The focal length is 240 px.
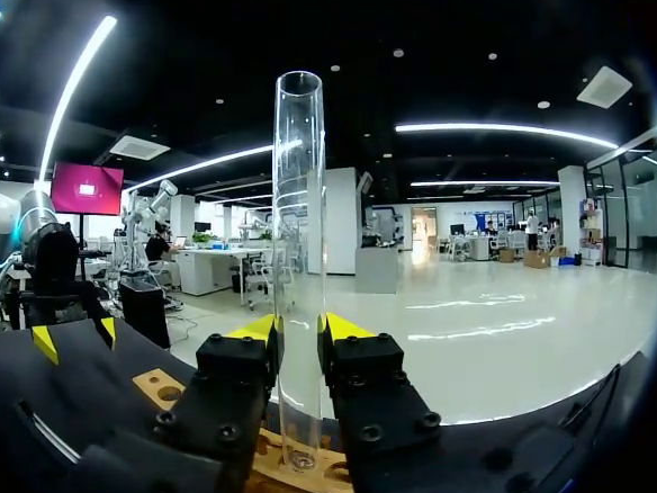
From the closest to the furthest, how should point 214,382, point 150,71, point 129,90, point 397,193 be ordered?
point 214,382 < point 150,71 < point 129,90 < point 397,193

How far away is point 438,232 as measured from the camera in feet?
17.810

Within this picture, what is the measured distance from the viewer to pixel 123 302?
1452 millimetres

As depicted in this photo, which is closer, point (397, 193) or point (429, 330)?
point (429, 330)

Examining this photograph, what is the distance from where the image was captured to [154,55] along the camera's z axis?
1.259m

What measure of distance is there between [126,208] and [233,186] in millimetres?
2636

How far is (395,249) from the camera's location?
3.636m

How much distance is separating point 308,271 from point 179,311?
311.7cm

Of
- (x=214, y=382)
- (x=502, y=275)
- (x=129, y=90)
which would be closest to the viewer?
(x=214, y=382)

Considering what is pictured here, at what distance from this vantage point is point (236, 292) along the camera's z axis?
12.038ft

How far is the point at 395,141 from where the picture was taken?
12.218 ft

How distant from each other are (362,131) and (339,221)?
2053 millimetres

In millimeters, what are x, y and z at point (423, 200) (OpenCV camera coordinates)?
(2313, -1062, 5366)

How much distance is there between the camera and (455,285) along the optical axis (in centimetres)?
370.4

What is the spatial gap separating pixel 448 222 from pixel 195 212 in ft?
19.708

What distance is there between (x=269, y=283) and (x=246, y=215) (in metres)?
2.128

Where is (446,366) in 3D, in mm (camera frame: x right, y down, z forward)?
(941, 954, 1543)

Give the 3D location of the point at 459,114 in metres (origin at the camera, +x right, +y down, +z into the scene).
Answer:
(1.984, -1.876, 2.711)

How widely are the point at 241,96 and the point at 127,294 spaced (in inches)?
97.61

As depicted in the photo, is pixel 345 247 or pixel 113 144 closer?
pixel 113 144

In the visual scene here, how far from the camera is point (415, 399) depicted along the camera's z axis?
0.064 metres

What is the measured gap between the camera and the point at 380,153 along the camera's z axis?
416.8cm

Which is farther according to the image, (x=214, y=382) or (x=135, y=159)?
(x=135, y=159)
